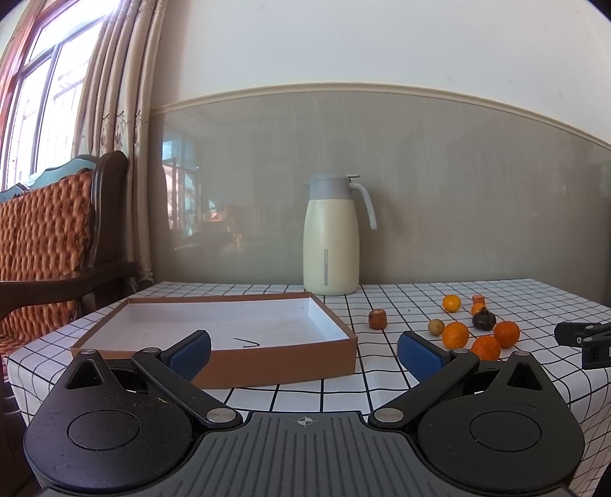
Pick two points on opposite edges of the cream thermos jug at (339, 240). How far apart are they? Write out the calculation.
True size ≈ 26.7 cm
Edges: (336, 294), (343, 176)
Size in the image = √((343 - 336)² + (294 - 176)²) = 118 px
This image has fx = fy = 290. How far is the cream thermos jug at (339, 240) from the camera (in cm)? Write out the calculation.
Depth = focal length · true size / size in the image = 290 · 26.7 / 118 = 65.6 cm
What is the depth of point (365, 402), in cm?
25.1
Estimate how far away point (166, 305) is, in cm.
44.3
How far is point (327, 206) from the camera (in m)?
0.619
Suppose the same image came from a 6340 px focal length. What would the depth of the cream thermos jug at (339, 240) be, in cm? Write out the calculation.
Depth = focal length · true size / size in the image = 6340 · 26.7 / 118 = 1434.6 cm
